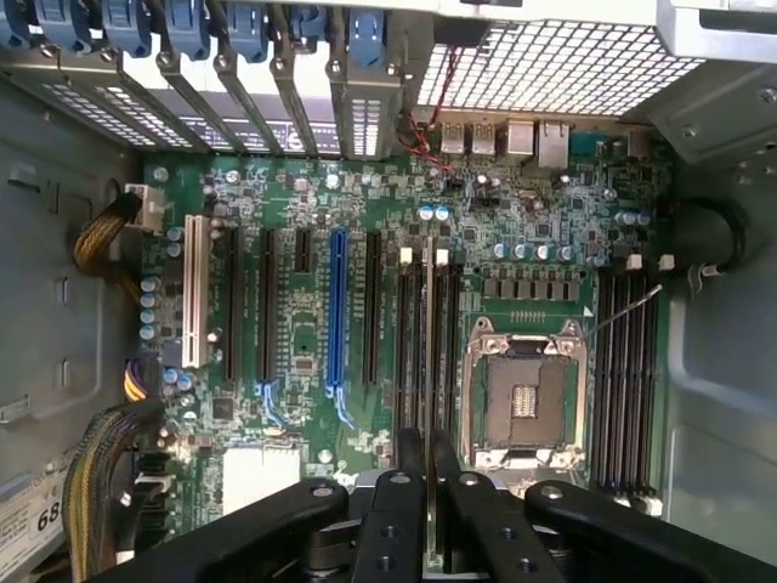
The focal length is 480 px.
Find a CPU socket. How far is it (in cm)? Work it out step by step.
Pixel: (521, 401)
Edges: (521, 468), (525, 334)
Size in the image = sqrt((525 - 521)^2 + (468 - 334)^2) = 134 px
Actual size ≈ 8.2 cm
Distance from the camera = focal length * actual size / size in the image = 480 * 8.2 / 134 = 29.4 cm
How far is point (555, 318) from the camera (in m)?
0.293
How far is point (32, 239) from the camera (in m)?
0.198
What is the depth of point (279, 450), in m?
0.283
